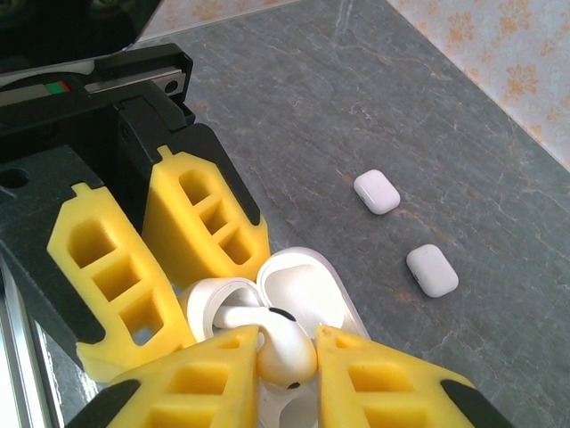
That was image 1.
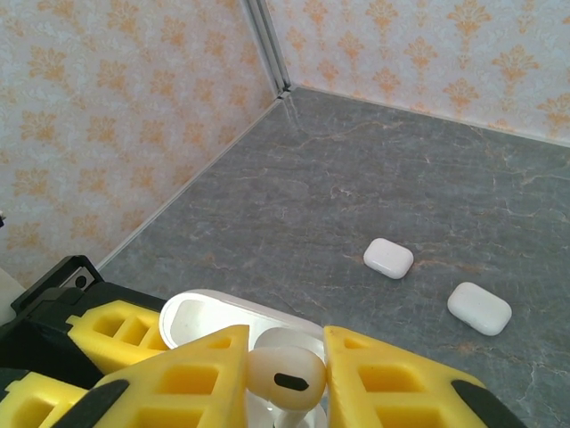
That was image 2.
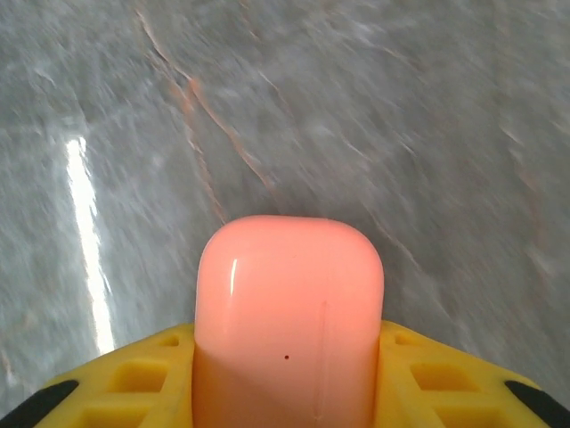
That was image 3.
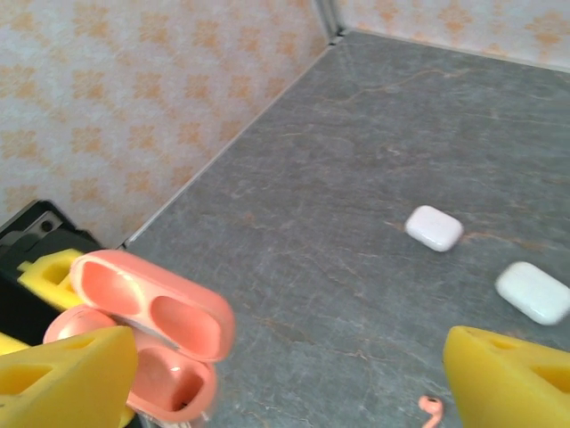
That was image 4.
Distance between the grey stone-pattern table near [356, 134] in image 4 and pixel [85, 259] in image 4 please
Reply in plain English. Just about 50.3 cm.
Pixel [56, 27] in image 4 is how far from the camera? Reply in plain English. Pixel [56, 27] in image 4 sits about 50.7 cm away.
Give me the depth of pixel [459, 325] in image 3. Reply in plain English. I'd estimate 11.0 cm.
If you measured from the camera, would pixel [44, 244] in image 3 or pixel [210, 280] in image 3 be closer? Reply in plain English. Pixel [210, 280] in image 3 is closest.
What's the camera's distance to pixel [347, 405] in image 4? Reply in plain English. About 36.2 cm from the camera.
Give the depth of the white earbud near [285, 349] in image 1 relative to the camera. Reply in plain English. Around 8.3 cm.
